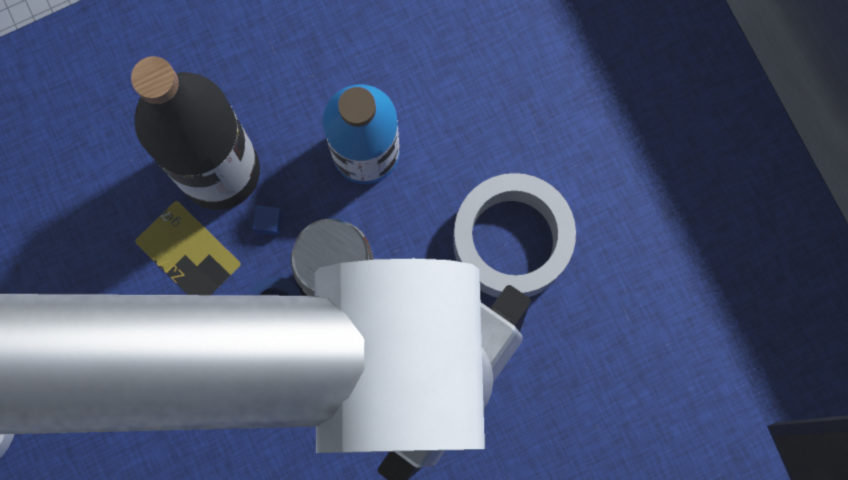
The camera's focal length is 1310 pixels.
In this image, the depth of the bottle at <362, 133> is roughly 108.2 centimetres.
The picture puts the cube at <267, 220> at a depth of 118.7 centimetres.
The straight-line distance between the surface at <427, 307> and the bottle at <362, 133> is 50.1 centimetres.
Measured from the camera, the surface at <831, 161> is 125.7 centimetres away.
